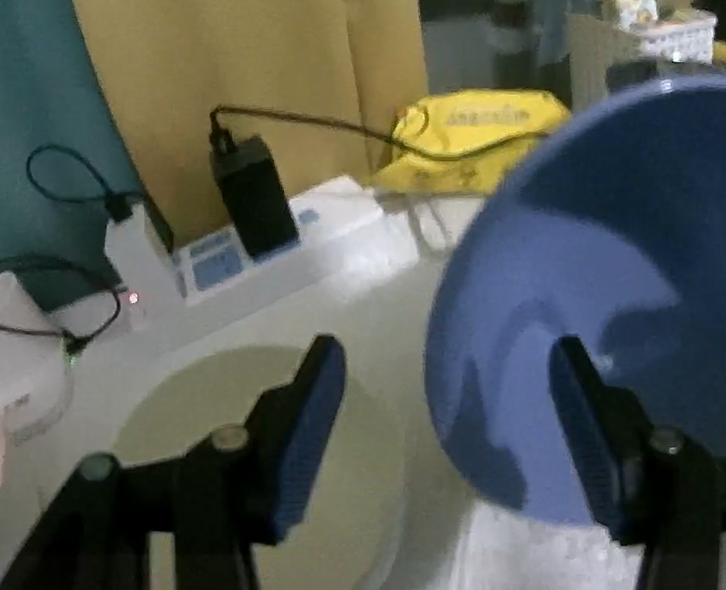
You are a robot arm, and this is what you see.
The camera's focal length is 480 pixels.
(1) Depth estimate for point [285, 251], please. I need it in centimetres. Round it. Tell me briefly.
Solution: The depth of point [285, 251] is 30cm.
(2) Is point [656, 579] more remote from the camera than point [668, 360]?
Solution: no
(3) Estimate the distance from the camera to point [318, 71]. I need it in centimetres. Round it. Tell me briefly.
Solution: By my estimate, point [318, 71] is 29cm from the camera.
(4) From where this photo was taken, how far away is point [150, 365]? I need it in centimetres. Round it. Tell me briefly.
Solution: In this image, the depth of point [150, 365] is roughly 29cm.
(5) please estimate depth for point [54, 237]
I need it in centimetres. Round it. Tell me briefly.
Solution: The estimated depth of point [54, 237] from the camera is 31cm.
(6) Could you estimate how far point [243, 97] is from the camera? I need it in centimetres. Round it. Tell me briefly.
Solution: The camera is separated from point [243, 97] by 29cm.
